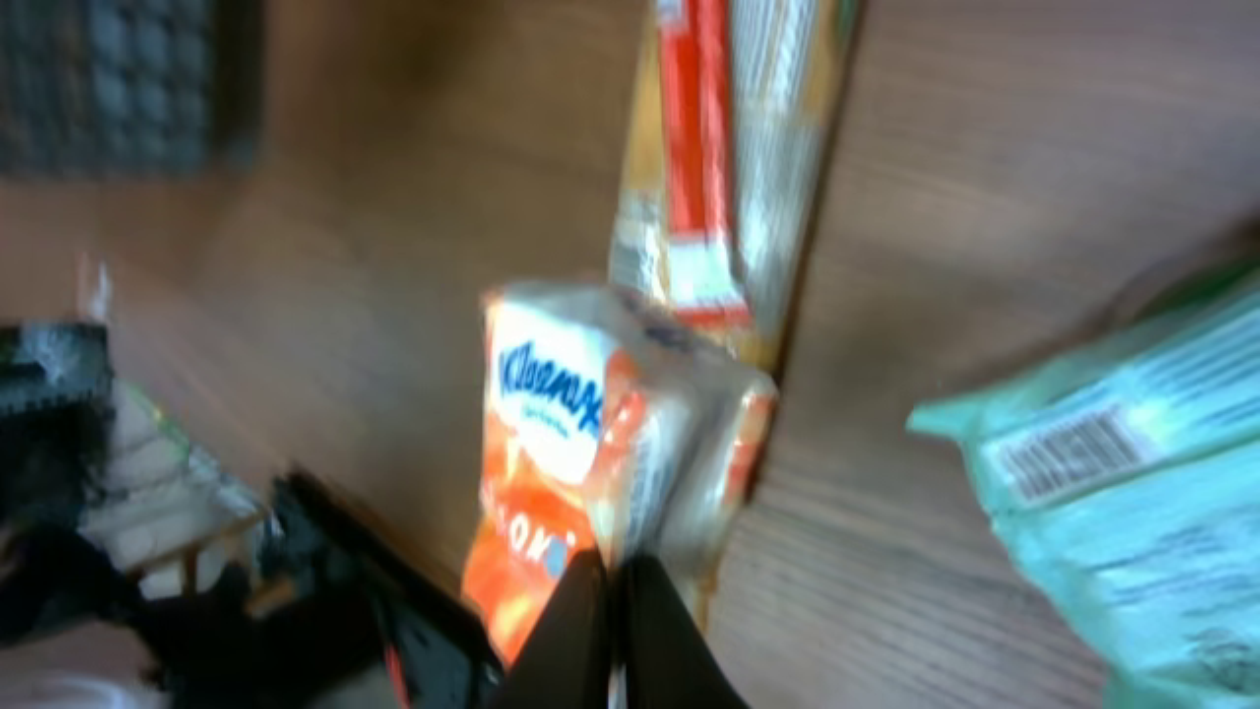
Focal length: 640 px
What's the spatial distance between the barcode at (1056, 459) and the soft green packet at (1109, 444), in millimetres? The direct distance between the barcode at (1056, 459) and the soft green packet at (1109, 444) works out to 11 mm.
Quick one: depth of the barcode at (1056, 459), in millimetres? From where the picture was taken, the barcode at (1056, 459) is about 140 mm away.
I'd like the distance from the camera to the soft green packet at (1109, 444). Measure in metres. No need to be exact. Along the camera's viewing axis, the soft green packet at (1109, 444) is 0.13 m out.
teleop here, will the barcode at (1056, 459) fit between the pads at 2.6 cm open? yep
